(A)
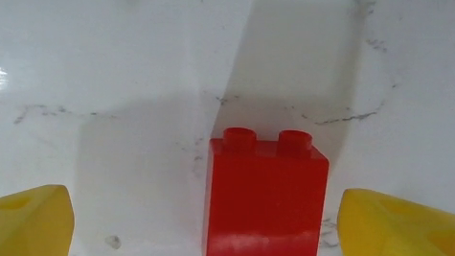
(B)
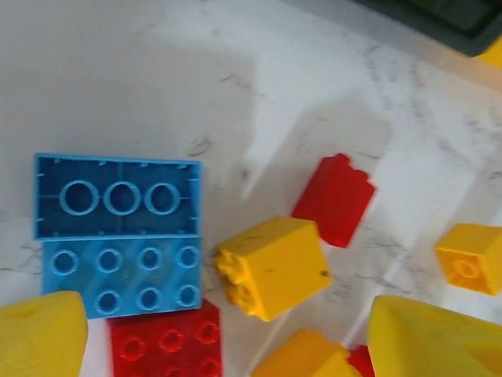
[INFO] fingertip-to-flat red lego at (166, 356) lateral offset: Left: 2.5 cm
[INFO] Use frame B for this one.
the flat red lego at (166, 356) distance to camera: 16.4 cm
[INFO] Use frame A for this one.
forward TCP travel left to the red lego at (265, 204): 0.5 cm
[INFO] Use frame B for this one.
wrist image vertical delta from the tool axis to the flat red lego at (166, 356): Down: 6.7 cm
